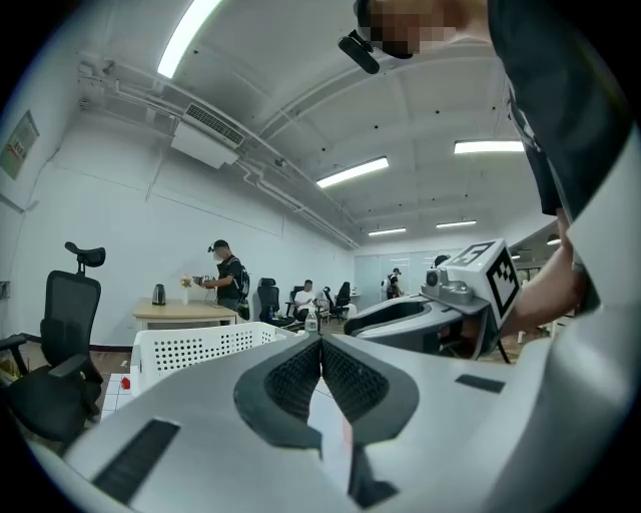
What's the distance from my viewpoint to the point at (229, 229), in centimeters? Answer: Maybe 243.9 centimeters.
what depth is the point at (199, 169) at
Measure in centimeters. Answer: 194.1 centimeters or so.
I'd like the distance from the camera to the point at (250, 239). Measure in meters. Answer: Close to 2.783 meters.
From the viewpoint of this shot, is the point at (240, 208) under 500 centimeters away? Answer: yes
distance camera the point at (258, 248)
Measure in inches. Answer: Estimated at 115.2 inches.
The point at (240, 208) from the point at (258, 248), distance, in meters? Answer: It's about 0.863 meters.
